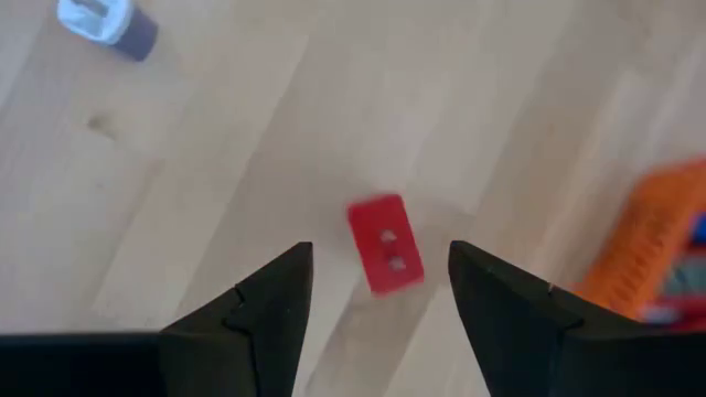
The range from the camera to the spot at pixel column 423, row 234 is 22.8 centimetres.
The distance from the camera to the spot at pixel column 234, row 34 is 21.6 centimetres.
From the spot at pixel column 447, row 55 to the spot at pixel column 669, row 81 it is 15.3 centimetres.
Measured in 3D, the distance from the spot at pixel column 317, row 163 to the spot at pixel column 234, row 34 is 9.3 centimetres.
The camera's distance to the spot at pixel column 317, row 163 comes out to 22.2 centimetres.
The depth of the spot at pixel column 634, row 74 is 23.5 centimetres.
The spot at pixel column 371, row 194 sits 22.5 centimetres from the camera.
